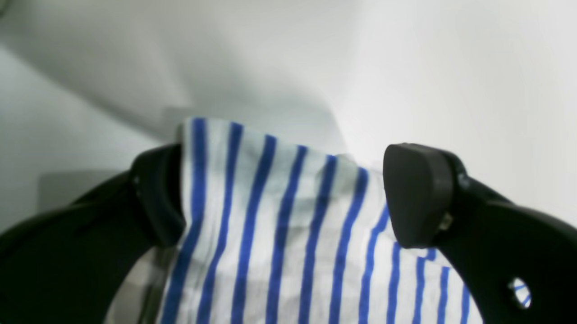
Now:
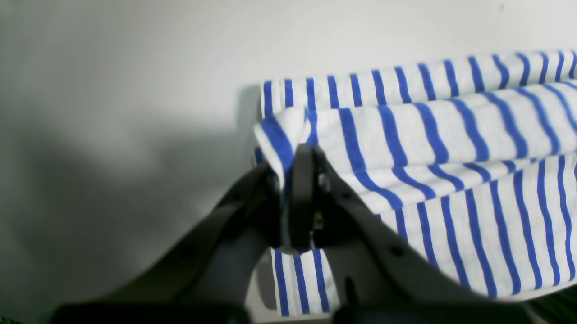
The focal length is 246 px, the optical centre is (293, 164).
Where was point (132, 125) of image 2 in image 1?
out of view
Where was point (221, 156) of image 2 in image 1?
out of view
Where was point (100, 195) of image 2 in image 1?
out of view
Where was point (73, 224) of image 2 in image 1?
out of view
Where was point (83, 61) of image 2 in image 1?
out of view
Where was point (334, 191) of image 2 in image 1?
on the gripper
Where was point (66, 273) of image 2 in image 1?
out of view
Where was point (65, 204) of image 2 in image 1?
out of view
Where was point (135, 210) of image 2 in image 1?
out of view
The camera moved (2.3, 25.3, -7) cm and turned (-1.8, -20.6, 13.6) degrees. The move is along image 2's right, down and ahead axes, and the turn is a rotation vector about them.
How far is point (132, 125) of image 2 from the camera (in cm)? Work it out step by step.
Match in image 1: out of view, so can't triangulate
Depth by eye: about 21.3 cm
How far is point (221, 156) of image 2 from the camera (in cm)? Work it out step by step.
Match in image 1: out of view, so can't triangulate
Depth by eye: about 21.3 cm
